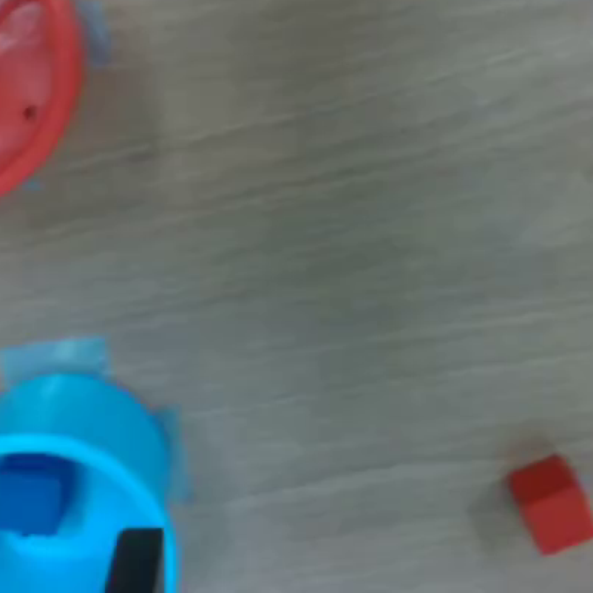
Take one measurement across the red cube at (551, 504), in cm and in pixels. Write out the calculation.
Physical size ≈ 2.6 cm
Edge pixels: (523, 518), (584, 490)
Size in pixels = √((584 - 523)² + (518 - 490)²) = 67 px
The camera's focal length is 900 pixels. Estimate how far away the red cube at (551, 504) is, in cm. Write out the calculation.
Depth = focal length × physical size / size in pixels = 900 × 2.6 / 67 = 34.9 cm
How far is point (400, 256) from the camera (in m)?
0.36
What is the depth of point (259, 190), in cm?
35.4
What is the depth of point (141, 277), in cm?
36.3
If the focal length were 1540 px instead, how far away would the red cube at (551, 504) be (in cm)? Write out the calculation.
Depth = focal length × physical size / size in pixels = 1540 × 2.6 / 67 = 59.8 cm
